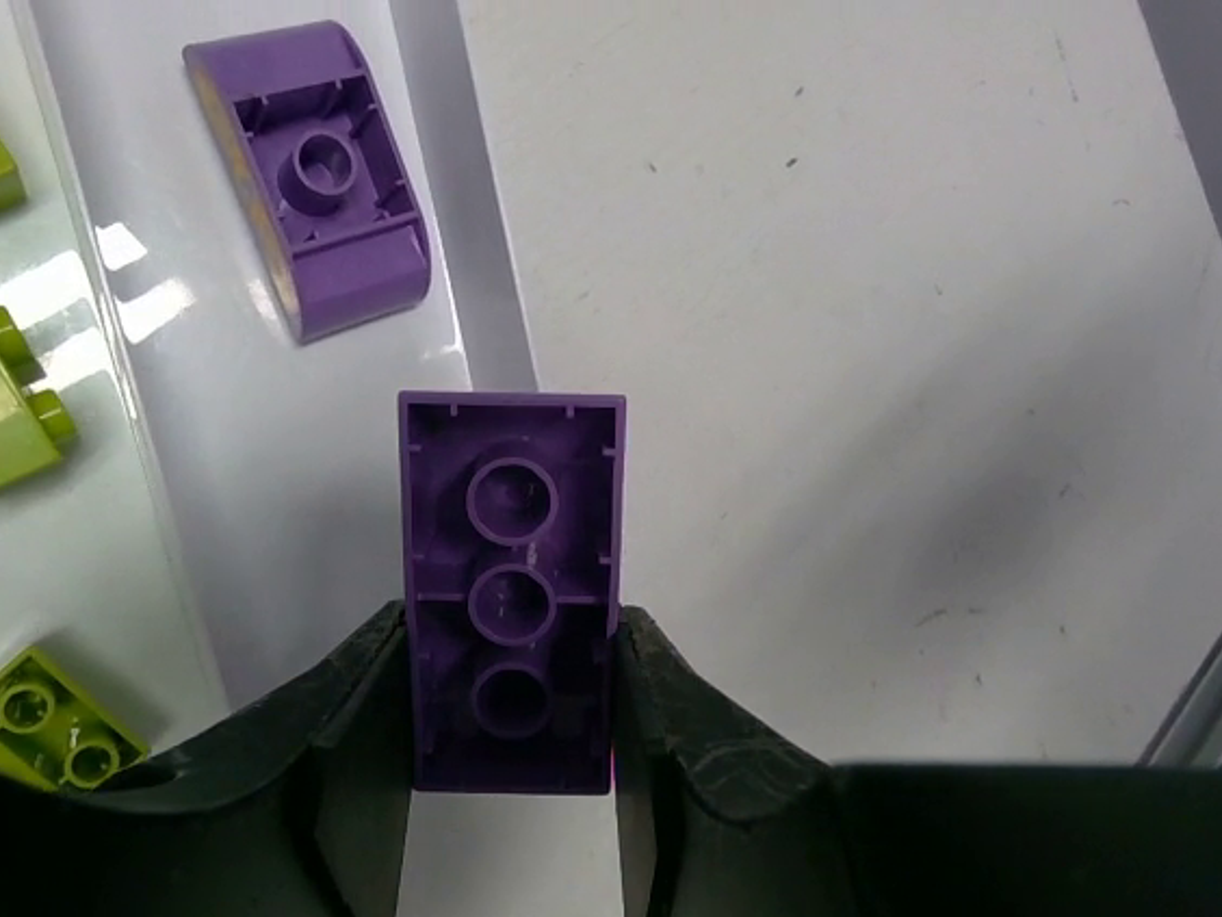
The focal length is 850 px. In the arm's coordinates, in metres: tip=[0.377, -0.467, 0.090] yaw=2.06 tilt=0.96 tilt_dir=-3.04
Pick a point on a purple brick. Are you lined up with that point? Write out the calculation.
Purple brick: pixel (508, 475)
Where the gripper would land if lowered vertically: (516, 624)
Offset right in the picture ≈ -0.011 m
Offset up in the picture ≈ 0.025 m
Picture right, in the arm's axes = (cos(yaw), sin(yaw)) = (cos(2.06), sin(2.06)) = (-0.470, 0.883)
Picture up, in the arm's axes = (-sin(yaw), cos(yaw)) = (-0.883, -0.470)
Move = offset right × picture right + offset up × picture up = -0.011 × (-0.470, 0.883) + 0.025 × (-0.883, -0.470) = (-0.017, -0.021) m
Goal = tip + move = (0.377, -0.467) + (-0.017, -0.021) = (0.360, -0.488) m
Distance to move = √((-0.017)² + (-0.021)²) = 0.027 m
Lined up (within 0.02 m)? 0.027 ≥ 0.02, so no
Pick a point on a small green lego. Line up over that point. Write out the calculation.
Small green lego: pixel (31, 725)
Where the gripper would land if lowered vertically: (516, 624)
Offset right in the picture ≈ -0.077 m
Offset up in the picture ≈ -0.020 m
Picture right, in the arm's axes = (cos(yaw), sin(yaw)) = (cos(2.06), sin(2.06)) = (-0.470, 0.883)
Picture up, in the arm's axes = (-sin(yaw), cos(yaw)) = (-0.883, -0.470)
Move = offset right × picture right + offset up × picture up = -0.077 × (-0.470, 0.883) + (-0.020) × (-0.883, -0.470) = (0.054, -0.059) m
Goal = tip + move = (0.377, -0.467) + (0.054, -0.059) = (0.431, -0.526) m
Distance to move = √(0.054² + (-0.059)²) = 0.080 m
Lined up before moving (within 0.02 m)? 0.080 ≥ 0.02, so no
